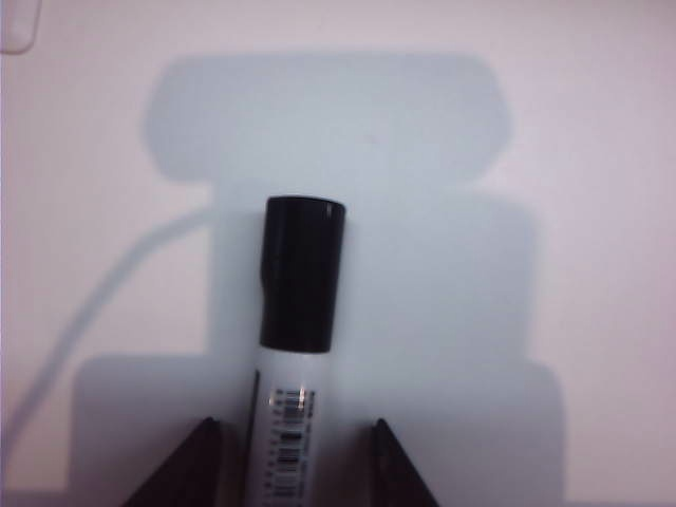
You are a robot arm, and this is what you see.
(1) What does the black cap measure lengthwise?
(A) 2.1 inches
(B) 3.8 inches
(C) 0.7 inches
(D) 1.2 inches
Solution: D
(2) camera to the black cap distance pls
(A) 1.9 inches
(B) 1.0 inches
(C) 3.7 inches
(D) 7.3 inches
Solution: C
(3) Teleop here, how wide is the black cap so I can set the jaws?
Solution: 0.6 inches.
